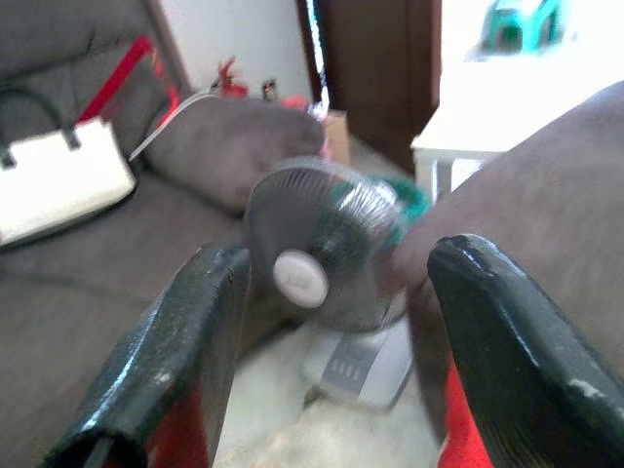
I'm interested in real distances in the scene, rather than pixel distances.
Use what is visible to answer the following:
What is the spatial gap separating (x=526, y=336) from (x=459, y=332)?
25 millimetres

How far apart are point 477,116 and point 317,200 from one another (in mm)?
801

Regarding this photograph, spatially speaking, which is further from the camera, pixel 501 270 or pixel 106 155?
pixel 106 155

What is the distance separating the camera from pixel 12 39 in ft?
2.972

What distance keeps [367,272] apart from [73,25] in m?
0.955

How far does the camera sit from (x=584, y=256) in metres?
0.387

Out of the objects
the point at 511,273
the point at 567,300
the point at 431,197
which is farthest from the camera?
the point at 431,197

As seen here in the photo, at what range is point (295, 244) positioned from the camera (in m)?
0.643

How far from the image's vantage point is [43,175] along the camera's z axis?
0.836m

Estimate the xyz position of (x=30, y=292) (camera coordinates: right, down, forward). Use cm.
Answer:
(-50.9, 10.5, 70.2)

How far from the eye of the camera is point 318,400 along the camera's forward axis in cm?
90.7

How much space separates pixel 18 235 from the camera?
819mm

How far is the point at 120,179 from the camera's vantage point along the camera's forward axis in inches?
35.63

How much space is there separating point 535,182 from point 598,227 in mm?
82

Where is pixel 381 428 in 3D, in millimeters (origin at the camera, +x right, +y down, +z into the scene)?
(144, 416, 835)

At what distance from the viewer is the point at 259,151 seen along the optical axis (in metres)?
0.783

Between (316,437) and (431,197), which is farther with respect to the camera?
(431,197)

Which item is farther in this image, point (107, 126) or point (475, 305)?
point (107, 126)

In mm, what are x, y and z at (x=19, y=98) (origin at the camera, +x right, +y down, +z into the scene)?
(-683, -313, 909)

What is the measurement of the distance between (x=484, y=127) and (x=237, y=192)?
0.746 m

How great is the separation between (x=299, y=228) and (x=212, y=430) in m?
0.570

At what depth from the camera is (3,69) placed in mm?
919

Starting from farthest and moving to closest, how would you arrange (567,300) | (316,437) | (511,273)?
(316,437)
(567,300)
(511,273)
